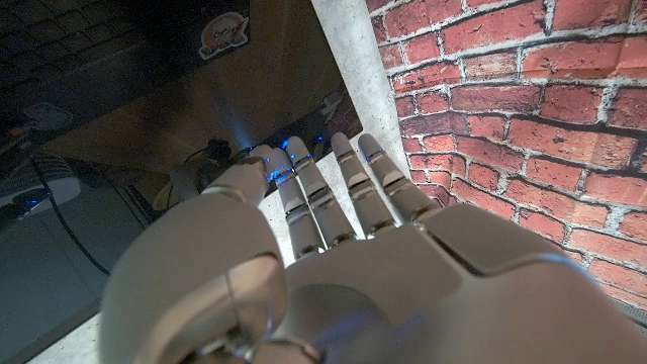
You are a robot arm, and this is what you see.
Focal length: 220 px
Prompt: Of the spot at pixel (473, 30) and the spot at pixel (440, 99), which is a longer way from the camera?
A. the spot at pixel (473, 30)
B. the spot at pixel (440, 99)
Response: B. the spot at pixel (440, 99)

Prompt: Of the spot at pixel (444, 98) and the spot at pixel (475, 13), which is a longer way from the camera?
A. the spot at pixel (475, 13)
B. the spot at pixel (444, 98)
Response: B. the spot at pixel (444, 98)

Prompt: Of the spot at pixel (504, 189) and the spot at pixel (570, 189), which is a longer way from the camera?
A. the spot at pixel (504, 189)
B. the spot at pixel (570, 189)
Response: A. the spot at pixel (504, 189)

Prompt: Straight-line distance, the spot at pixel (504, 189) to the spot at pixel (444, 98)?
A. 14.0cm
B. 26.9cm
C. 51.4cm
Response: B. 26.9cm

